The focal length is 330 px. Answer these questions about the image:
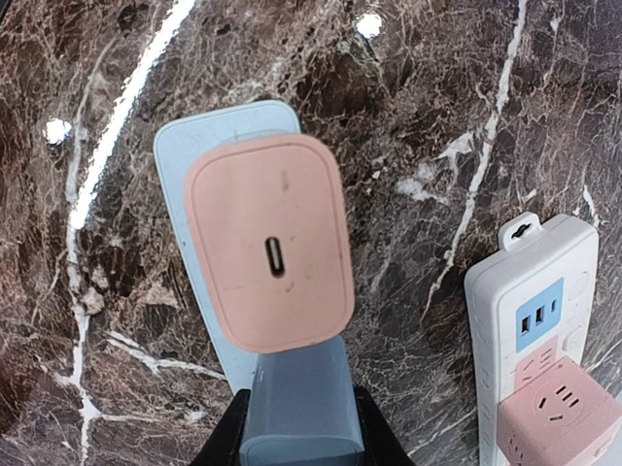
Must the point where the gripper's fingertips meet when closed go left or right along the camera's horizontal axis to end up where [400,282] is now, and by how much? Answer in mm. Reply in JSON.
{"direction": "right", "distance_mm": 45}

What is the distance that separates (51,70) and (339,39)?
114 mm

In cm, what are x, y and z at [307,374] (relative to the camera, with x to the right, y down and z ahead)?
(0.1, 3.5, 7.8)

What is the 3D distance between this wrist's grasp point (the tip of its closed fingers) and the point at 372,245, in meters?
0.072

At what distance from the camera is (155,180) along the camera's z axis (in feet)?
0.384

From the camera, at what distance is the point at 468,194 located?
0.139 meters

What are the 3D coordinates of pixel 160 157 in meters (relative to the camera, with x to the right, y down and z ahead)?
(-0.041, -0.022, 0.089)

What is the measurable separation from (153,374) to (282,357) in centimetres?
10.0

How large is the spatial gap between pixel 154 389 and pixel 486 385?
189 millimetres

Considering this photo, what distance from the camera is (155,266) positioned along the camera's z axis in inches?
5.05

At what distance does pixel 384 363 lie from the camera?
165 mm

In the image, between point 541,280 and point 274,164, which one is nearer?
point 274,164

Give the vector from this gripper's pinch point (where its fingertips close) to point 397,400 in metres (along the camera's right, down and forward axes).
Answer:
(0.057, 0.049, 0.085)

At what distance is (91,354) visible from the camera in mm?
138

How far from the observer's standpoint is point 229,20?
101 millimetres

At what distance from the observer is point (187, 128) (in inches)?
3.45

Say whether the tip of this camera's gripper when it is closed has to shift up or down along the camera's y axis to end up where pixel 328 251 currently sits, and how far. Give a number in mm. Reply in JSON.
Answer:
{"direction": "up", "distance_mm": 49}

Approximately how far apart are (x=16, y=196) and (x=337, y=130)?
140 mm

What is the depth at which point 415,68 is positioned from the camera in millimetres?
116

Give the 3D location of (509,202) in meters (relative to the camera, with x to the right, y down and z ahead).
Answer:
(0.104, -0.016, 0.144)

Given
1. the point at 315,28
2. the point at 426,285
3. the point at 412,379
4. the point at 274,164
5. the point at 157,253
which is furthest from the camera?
the point at 412,379

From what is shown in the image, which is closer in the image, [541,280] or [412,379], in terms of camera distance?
[541,280]

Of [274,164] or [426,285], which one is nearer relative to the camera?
[274,164]

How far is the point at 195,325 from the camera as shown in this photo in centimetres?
14.0

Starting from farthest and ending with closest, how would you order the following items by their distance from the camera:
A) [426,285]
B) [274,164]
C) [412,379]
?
[412,379]
[426,285]
[274,164]

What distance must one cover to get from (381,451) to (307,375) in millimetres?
27

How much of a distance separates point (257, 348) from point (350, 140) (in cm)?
8.7
